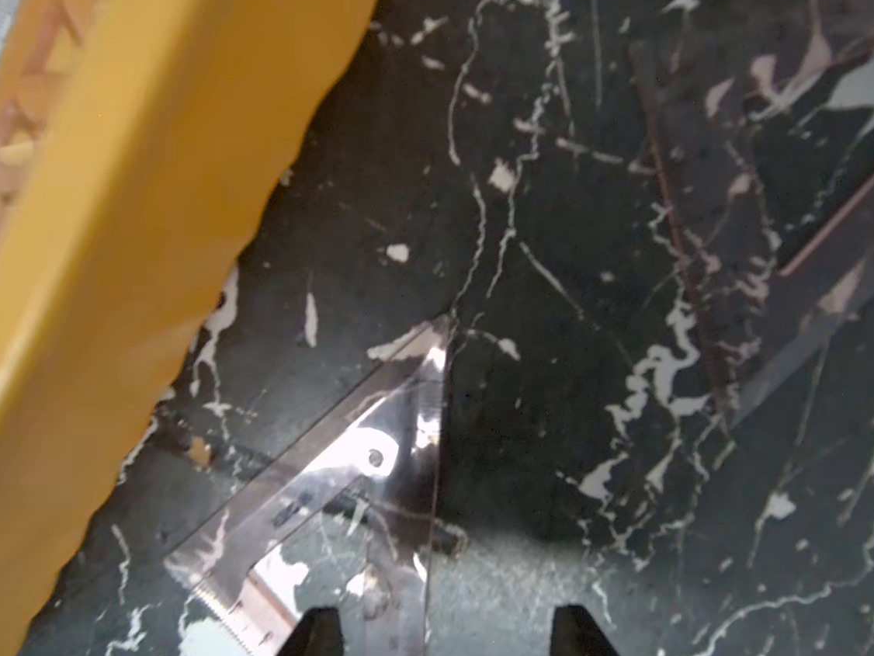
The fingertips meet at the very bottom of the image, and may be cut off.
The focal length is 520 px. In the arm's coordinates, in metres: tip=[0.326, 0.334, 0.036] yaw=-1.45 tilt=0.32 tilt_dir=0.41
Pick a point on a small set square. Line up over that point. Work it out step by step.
Small set square: at (338, 492)
Spot straight below the gripper: (461, 559)
Error right in the image ≈ -0.029 m
Error up in the image ≈ 0.014 m
Image right, in the arm's axes = (cos(yaw), sin(yaw)) = (cos(-1.45), sin(-1.45)) = (0.121, -0.993)
Image up, in the arm's axes = (-sin(yaw), cos(yaw)) = (0.993, 0.121)
Move = error right × image right + error up × image up = -0.029 × (0.121, -0.993) + 0.014 × (0.993, 0.121) = (0.010, 0.030) m
New position = tip + move = (0.326, 0.334) + (0.010, 0.030) = (0.336, 0.364) m
Distance to move = √(0.010² + 0.030²) = 0.032 m
Lined up to begin with (within 0.02 m)? 0.032 ≥ 0.02, so no
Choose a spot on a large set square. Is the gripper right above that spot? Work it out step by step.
Large set square: at (709, 227)
Spot straight below the gripper: (461, 559)
Error right in the image ≈ 0.047 m
Error up in the image ≈ 0.069 m
Image right, in the arm's axes = (cos(yaw), sin(yaw)) = (cos(-1.45), sin(-1.45)) = (0.121, -0.993)
Image up, in the arm's axes = (-sin(yaw), cos(yaw)) = (0.993, 0.121)
Move = error right × image right + error up × image up = 0.047 × (0.121, -0.993) + 0.069 × (0.993, 0.121) = (0.074, -0.038) m
New position = tip + move = (0.326, 0.334) + (0.074, -0.038) = (0.400, 0.296) m
Distance to move = √(0.074² + (-0.038)²) = 0.083 m
Lined up (within 0.02 m)? 0.083 ≥ 0.02, so no
